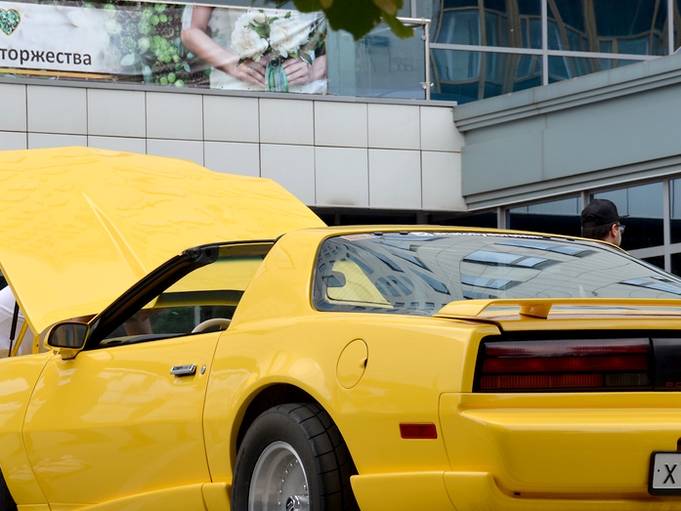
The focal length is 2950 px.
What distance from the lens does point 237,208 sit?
14.4 m

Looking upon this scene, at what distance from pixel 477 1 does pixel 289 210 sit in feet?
88.2

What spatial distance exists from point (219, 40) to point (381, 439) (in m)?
25.2

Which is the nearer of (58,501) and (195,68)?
(58,501)

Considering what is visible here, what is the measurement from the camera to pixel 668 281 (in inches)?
441

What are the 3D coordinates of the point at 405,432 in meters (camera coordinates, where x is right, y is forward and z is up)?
(0.21, 9.24, -0.55)

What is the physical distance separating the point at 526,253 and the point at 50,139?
2267 cm

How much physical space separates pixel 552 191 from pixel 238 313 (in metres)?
22.7

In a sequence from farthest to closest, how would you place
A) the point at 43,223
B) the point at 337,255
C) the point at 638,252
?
the point at 638,252 → the point at 43,223 → the point at 337,255

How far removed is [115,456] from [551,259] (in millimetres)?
1902

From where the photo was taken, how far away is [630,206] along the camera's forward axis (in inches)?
1266

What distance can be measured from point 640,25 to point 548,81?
2039mm

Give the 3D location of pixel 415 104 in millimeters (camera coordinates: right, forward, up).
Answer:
(909, 35610, 1829)

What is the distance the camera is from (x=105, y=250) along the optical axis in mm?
13620

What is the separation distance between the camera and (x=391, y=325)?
31.2 feet

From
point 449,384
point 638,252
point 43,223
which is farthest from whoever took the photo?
point 638,252

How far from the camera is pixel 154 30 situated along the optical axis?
3383 cm

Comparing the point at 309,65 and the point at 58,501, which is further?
the point at 309,65

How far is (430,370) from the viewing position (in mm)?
9136

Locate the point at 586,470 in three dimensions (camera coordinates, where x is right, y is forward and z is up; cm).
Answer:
(75, 901, -66)

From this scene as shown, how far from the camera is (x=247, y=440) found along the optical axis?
33.8 feet

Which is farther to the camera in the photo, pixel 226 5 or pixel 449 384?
pixel 226 5

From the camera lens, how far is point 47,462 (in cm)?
1218
